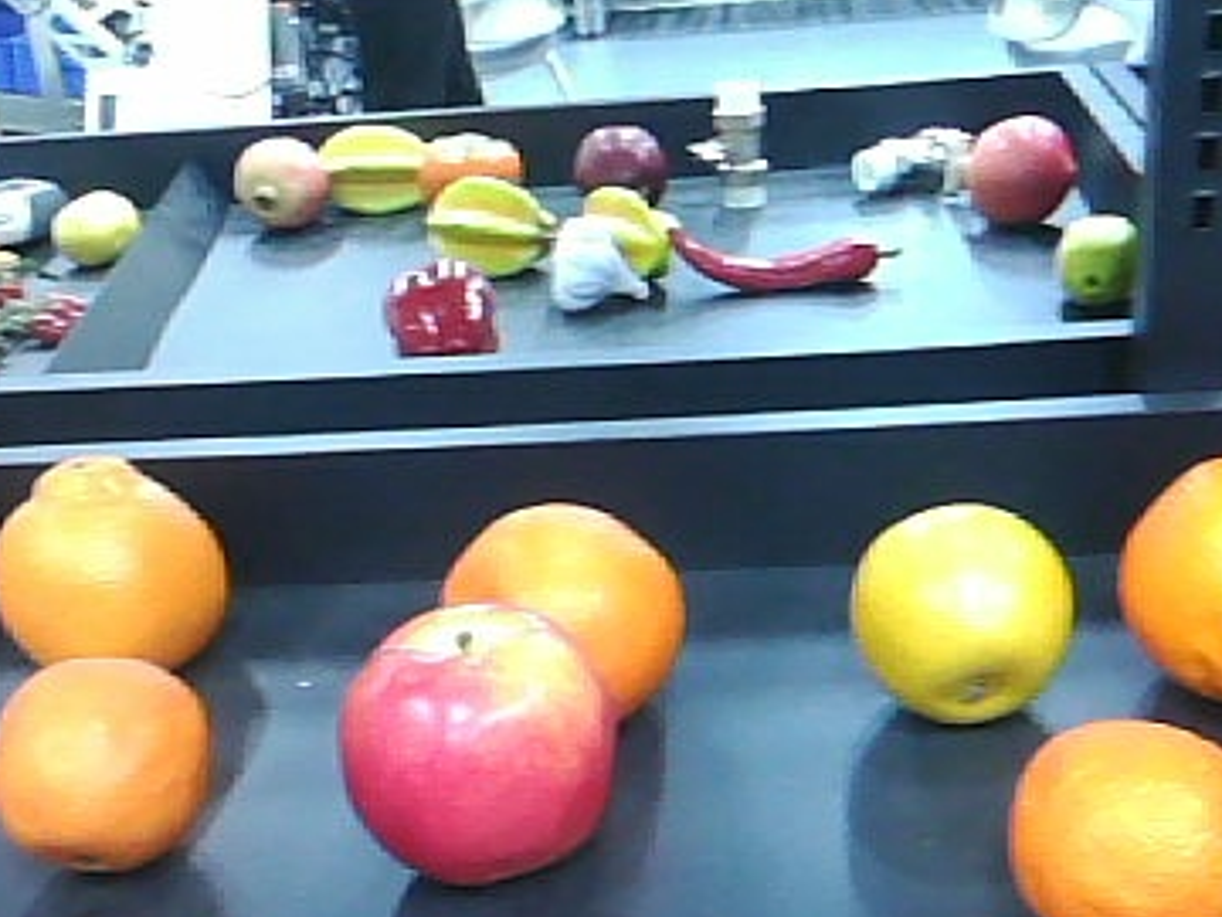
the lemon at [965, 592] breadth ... 0.08 m
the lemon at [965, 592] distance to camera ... 0.62 m
